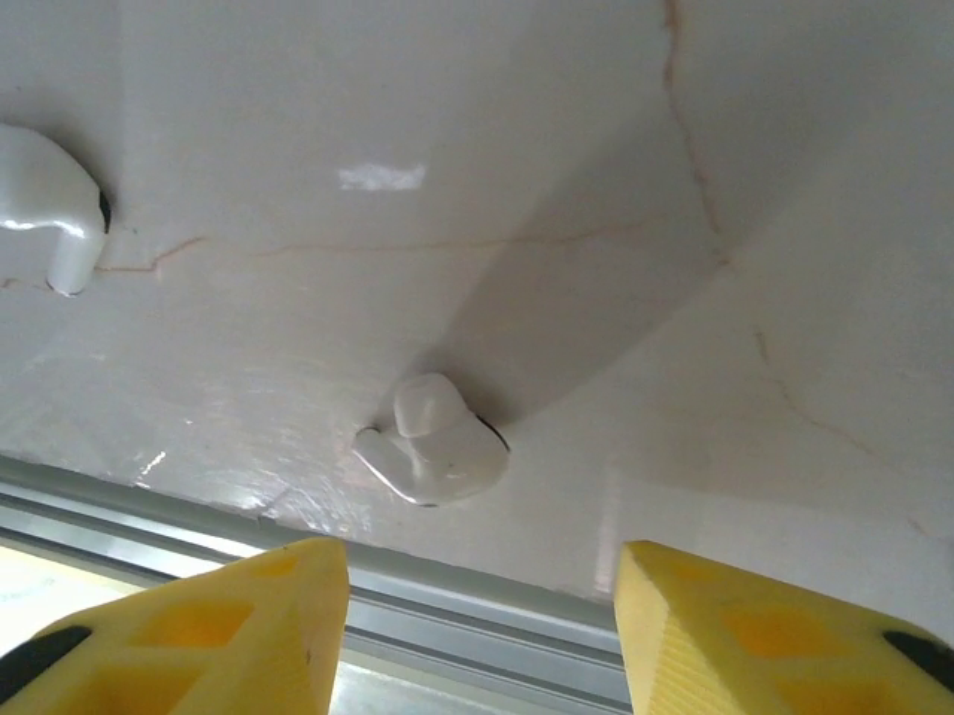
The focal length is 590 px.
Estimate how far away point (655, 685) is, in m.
0.07
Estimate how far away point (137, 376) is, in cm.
13.0
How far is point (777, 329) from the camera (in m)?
0.08
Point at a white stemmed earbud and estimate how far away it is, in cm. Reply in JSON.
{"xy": [434, 444], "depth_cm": 9.9}
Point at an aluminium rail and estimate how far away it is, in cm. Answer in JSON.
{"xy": [447, 587], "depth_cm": 14.8}
